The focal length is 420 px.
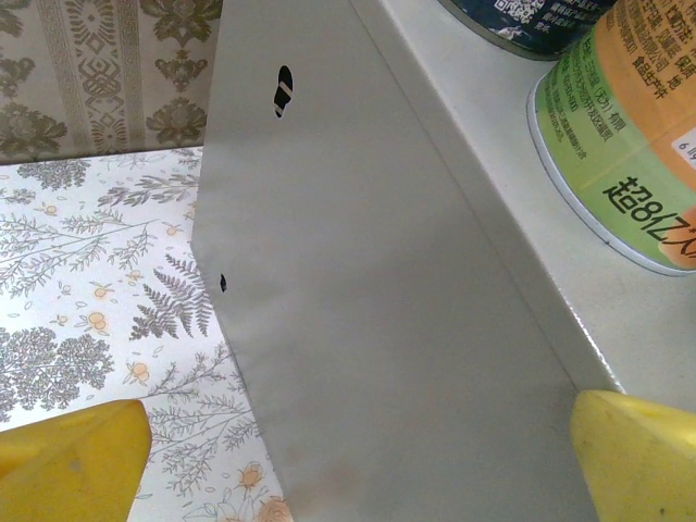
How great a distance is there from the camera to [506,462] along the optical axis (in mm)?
123

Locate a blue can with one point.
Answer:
(533,16)

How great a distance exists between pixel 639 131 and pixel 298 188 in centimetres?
13.4

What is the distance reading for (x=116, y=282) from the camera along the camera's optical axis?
1.286 feet

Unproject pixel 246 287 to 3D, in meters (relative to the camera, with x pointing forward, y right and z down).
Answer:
(0.304, -0.076, 0.019)

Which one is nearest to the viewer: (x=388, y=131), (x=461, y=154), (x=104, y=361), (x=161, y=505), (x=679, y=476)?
(x=679, y=476)

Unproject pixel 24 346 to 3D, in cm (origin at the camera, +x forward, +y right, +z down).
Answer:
(34.4, -26.9, 6.9)

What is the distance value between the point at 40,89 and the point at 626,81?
17.59 inches

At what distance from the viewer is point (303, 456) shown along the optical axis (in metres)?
0.29

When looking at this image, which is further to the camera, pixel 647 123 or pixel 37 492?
pixel 647 123

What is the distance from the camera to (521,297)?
104 mm

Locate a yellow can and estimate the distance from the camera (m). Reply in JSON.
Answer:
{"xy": [625, 131], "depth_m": 0.091}

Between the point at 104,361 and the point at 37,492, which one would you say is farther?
the point at 104,361

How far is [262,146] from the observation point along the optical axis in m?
0.21

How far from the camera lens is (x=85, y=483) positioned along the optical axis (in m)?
0.07

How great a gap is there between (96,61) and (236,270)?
234 mm

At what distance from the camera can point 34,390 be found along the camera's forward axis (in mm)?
333

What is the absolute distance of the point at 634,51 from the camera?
89 millimetres

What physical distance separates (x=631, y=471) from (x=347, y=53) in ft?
0.43
